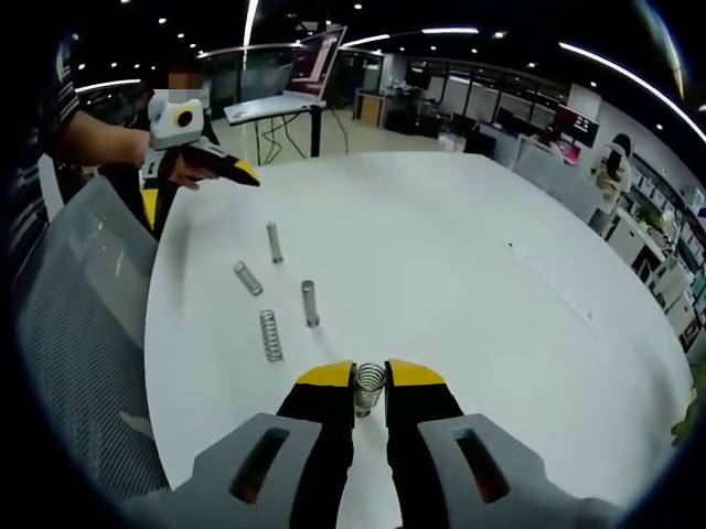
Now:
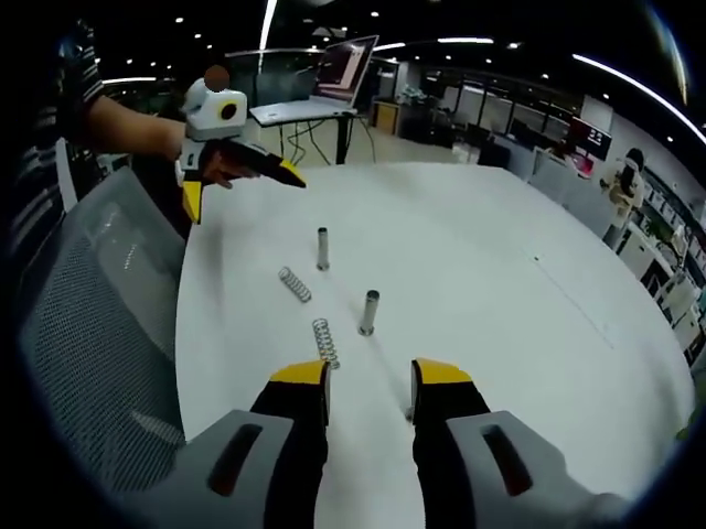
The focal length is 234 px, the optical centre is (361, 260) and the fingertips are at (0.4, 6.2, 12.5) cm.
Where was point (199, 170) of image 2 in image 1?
[159, 177]
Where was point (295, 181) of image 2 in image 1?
[250, 180]
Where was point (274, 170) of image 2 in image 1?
[230, 171]
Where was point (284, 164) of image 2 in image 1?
[239, 165]
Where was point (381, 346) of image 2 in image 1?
[327, 338]
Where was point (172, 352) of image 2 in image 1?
[144, 346]
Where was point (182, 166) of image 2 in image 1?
[143, 175]
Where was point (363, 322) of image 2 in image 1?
[307, 313]
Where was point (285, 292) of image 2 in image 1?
[238, 285]
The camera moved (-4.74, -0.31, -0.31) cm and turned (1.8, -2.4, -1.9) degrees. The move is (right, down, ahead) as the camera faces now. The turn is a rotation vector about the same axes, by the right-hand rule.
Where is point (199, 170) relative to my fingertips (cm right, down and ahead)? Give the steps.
Same point in image 1: (159, 177)
Lens distortion: too large to triangulate
Estimated depth ≈ 19.4 cm
Right of the camera ≈ -17.6 cm
Down from the camera ≈ -9.8 cm
Offset = (right, down, depth) − fingertips = (-17.6, -9.8, 19.4) − (0.4, 6.2, 12.5) = (-18.0, -16.0, 6.9) cm
Between the fingers? no
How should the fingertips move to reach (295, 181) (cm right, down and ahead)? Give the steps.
Same point in image 1: (250, 180)
Lens distortion: too large to triangulate
Estimated depth ≈ 28.4 cm
Right of the camera ≈ -8.7 cm
Down from the camera ≈ -10.3 cm
Offset = (right, down, depth) − fingertips = (-8.7, -10.3, 28.4) − (0.4, 6.2, 12.5) = (-9.1, -16.5, 15.9) cm
Between the fingers? no
